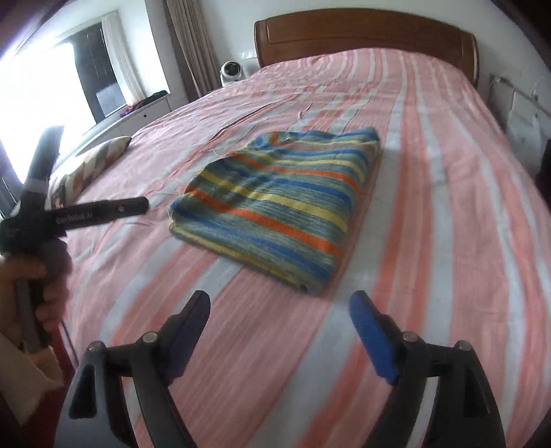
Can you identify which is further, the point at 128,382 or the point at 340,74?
the point at 340,74

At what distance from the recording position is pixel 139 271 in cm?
19.9

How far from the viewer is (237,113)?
0.516 meters

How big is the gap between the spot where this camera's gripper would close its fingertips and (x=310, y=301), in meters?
0.037

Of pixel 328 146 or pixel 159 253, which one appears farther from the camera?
pixel 328 146

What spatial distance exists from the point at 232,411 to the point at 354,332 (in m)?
0.103

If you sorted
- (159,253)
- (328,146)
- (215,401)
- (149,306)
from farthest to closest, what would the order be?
(328,146)
(159,253)
(149,306)
(215,401)

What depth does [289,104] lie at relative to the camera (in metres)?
0.512

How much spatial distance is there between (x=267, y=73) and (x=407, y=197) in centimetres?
149.7

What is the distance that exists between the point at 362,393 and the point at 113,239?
0.350 metres

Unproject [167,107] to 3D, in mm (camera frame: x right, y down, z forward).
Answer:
(-1146, -1328, 1677)

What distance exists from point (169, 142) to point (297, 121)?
0.338m

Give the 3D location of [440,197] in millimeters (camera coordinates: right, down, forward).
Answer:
(198, -46, 200)

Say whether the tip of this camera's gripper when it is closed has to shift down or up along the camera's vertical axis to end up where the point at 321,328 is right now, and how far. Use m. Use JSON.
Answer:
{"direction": "down", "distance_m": 0.030}

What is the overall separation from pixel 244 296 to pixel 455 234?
22.0cm

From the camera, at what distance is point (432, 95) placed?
60.0 centimetres

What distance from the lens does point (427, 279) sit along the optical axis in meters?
0.146

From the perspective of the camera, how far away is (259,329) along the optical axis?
145 mm

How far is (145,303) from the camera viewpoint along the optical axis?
17.1 centimetres

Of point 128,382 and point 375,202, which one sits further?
point 375,202

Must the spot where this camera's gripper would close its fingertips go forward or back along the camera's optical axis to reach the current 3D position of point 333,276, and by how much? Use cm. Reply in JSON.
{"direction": "forward", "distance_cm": 3.6}

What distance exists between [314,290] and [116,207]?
181 millimetres

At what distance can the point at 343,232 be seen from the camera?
0.178 m

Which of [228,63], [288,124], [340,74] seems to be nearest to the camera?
[288,124]

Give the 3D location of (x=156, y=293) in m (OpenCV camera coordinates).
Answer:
(-0.119, 0.057, 0.177)

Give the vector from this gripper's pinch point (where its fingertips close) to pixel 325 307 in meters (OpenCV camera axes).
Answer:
(0.035, 0.018, 0.020)

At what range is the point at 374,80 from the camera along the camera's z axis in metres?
0.766
